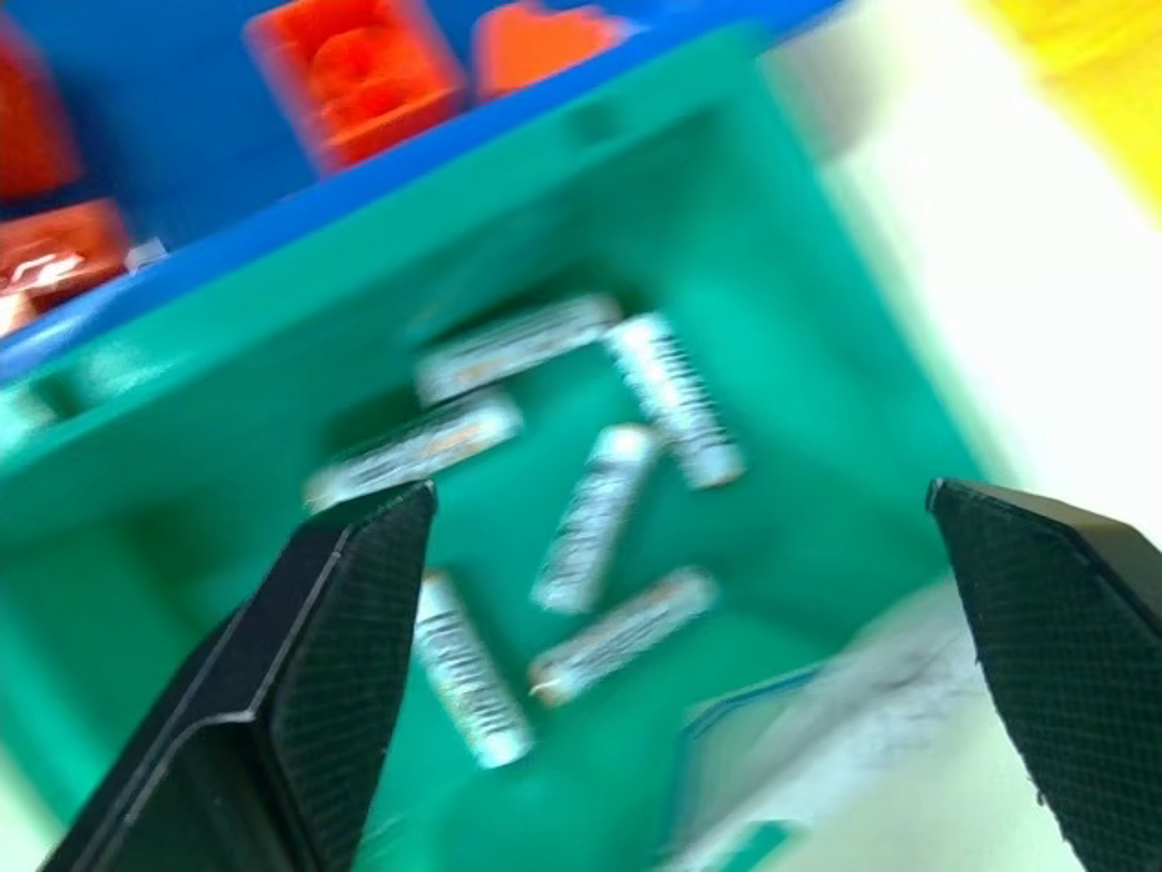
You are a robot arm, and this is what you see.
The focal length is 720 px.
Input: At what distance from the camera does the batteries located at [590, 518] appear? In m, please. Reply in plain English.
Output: In camera coordinates, the batteries located at [590, 518] has a depth of 0.189 m.
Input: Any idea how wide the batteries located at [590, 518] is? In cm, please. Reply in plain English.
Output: Edge to edge, the batteries located at [590, 518] spans 1.7 cm.
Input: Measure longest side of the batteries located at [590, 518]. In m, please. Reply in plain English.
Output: At its longest, the batteries located at [590, 518] measures roughly 0.054 m.
